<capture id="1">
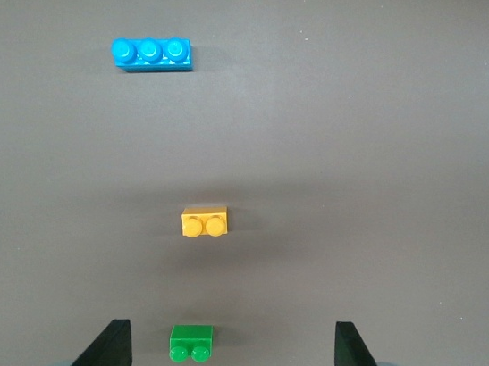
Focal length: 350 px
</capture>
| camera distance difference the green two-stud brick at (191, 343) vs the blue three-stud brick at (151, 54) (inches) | 3.0 |
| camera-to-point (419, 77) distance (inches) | 20.0 |
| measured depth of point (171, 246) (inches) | 20.8 |
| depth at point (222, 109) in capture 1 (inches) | 19.6 |
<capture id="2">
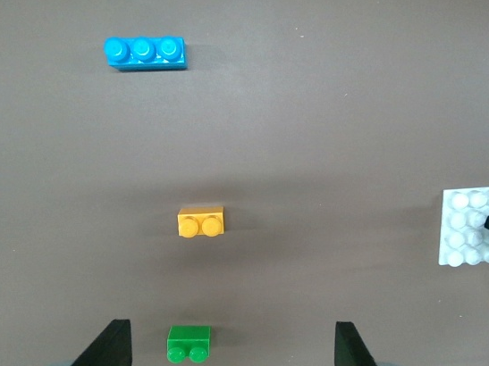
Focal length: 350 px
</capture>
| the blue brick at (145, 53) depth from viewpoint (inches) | 17.0 |
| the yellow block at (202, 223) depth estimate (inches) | 18.9 |
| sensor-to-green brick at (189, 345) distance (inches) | 20.1 |
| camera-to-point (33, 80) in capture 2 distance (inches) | 18.6 |
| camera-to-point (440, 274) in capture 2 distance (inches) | 22.1 |
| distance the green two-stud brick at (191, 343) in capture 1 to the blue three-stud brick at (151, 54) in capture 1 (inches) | 16.1 |
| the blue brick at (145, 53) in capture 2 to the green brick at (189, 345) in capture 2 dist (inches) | 16.2 |
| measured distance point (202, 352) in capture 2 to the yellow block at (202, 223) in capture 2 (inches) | 7.6 |
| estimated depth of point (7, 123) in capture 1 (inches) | 19.1 |
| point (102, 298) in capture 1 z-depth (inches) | 21.1 |
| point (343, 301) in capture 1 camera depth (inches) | 22.1 |
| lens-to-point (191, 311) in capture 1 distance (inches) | 21.6 |
